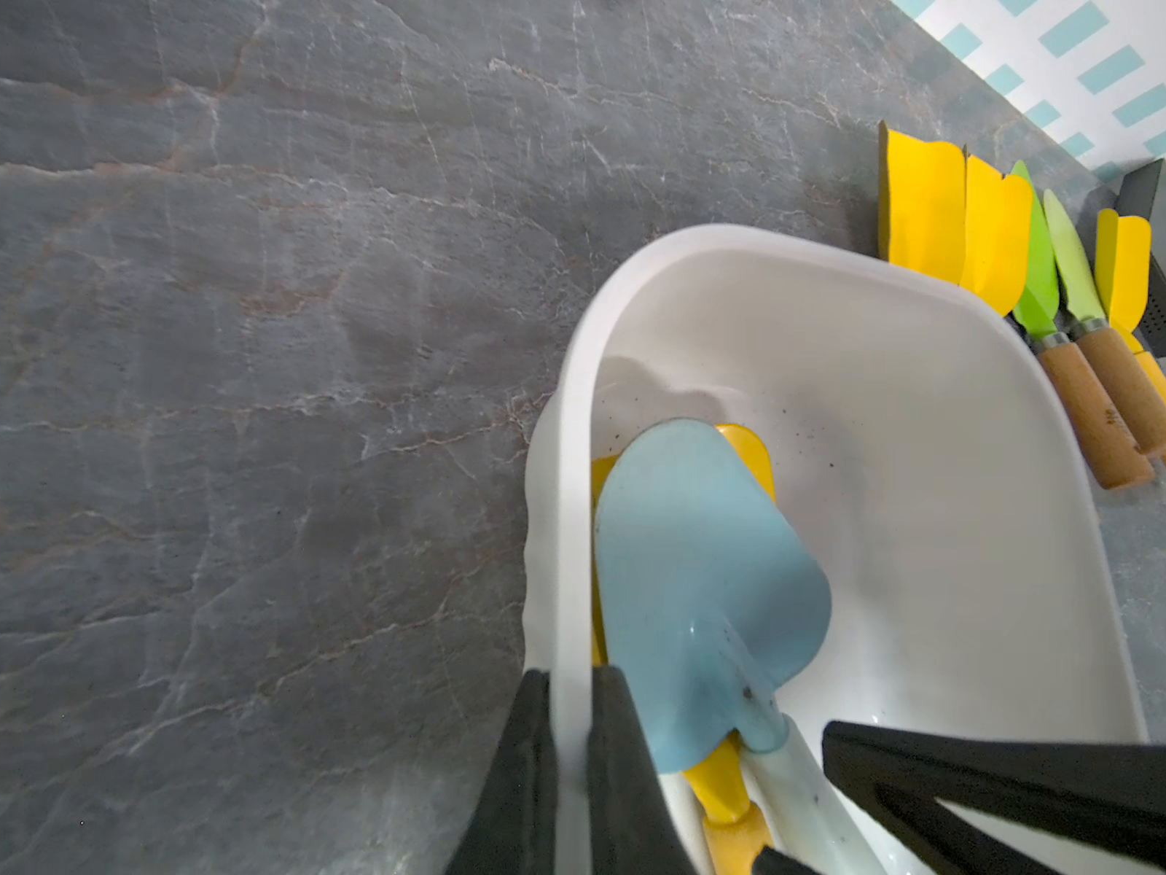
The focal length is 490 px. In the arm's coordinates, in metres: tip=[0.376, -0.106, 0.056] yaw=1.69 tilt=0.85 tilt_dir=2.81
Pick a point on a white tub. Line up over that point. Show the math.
White tub: pixel (893, 396)
Spot straight below the gripper: (486, 664)
Offset right in the image ≈ 0.134 m
Offset up in the image ≈ 0.081 m
Image right, in the arm's axes = (cos(yaw), sin(yaw)) = (cos(1.69), sin(1.69)) = (-0.119, 0.993)
Image up, in the arm's axes = (-sin(yaw), cos(yaw)) = (-0.993, -0.119)
Move = offset right × image right + offset up × image up = 0.134 × (-0.119, 0.993) + 0.081 × (-0.993, -0.119) = (-0.096, 0.123) m
Goal = tip + move = (0.376, -0.106) + (-0.096, 0.123) = (0.280, 0.017) m
Distance to move = √((-0.096)² + 0.123²) = 0.156 m
Lined up already (within 0.02 m)? 0.156 ≥ 0.02, so no
